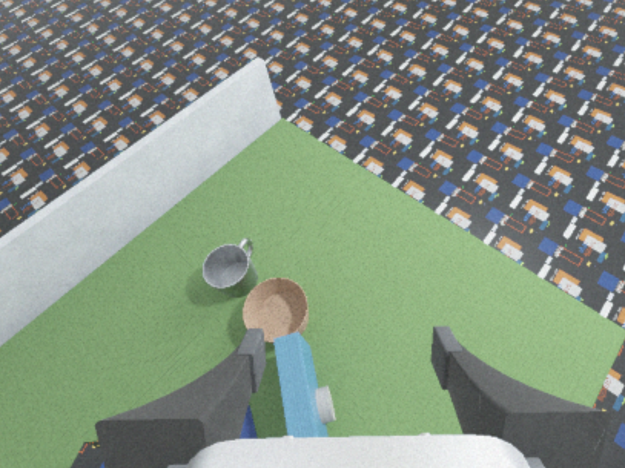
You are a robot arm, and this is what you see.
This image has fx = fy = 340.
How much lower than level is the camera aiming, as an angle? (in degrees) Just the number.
61
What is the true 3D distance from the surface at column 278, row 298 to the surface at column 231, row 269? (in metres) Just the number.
0.113
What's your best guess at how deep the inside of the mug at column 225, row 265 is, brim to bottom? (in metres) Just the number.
0.066
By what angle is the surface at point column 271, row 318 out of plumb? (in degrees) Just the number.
90
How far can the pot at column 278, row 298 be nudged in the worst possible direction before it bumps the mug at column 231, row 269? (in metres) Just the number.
0.022
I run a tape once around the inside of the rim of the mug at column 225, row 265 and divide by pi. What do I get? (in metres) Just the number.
0.077
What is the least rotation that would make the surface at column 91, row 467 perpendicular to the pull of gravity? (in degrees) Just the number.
0
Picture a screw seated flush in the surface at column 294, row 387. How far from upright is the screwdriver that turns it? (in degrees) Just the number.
0
